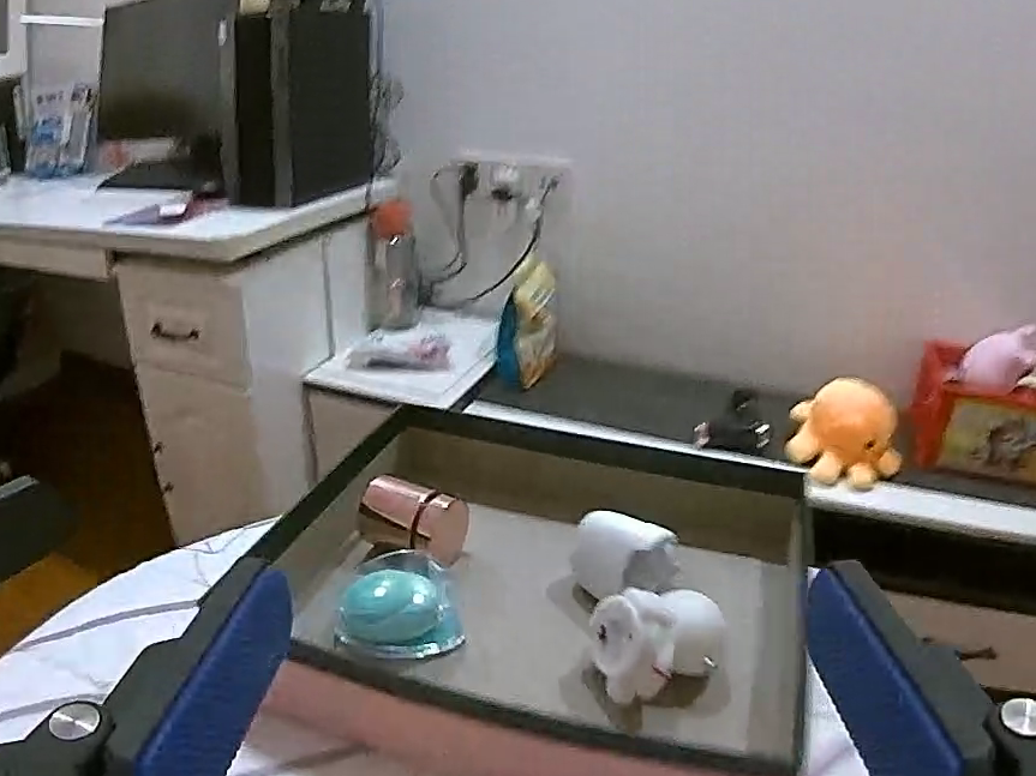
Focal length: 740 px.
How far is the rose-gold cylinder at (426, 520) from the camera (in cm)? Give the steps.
Physical size ≈ 6.6 cm
Opposite edges: (363, 492), (466, 538)
Apparent size = √((466 - 363)² + (538 - 492)²) = 113 px
Distance = focal length × physical size / apparent size = 740 × 6.6 / 113 = 43.2 cm
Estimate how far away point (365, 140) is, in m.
1.410
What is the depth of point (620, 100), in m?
1.313
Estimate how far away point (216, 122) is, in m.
1.422
